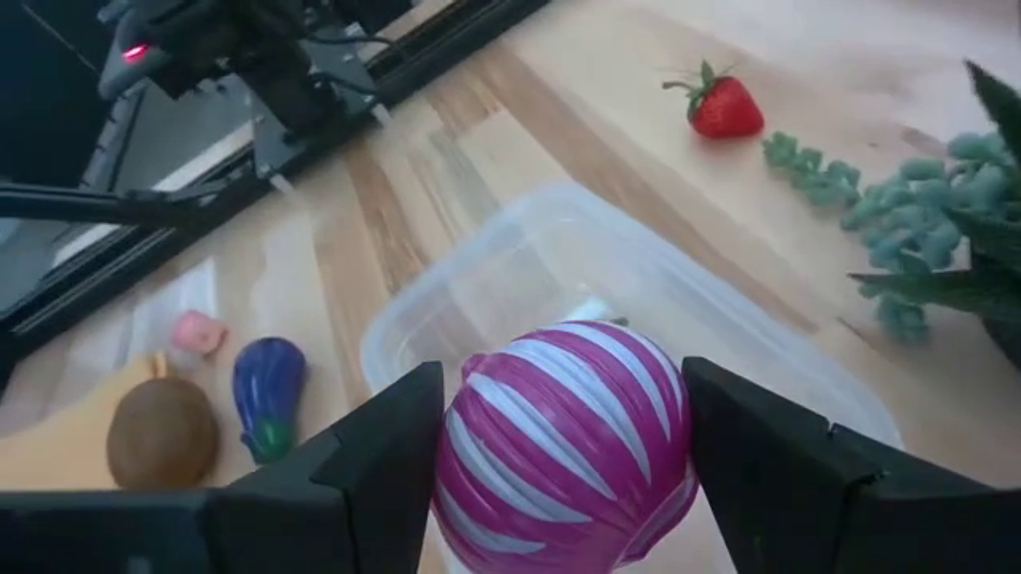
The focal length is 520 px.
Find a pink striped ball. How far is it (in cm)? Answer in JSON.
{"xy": [568, 480], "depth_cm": 7.8}
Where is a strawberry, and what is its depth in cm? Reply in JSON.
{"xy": [725, 114], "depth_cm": 26.4}
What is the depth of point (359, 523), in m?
0.06
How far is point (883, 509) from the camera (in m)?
0.05
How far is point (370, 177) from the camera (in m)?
0.41
